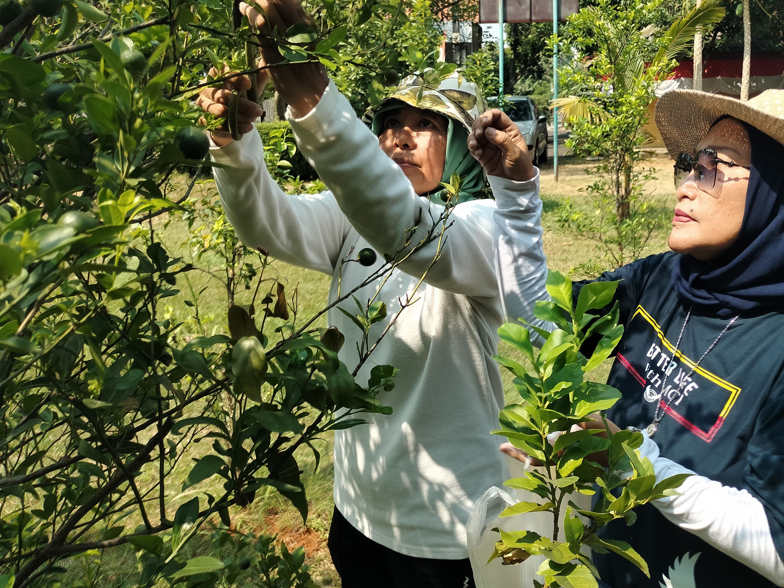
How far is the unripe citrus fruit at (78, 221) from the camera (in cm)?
57.1
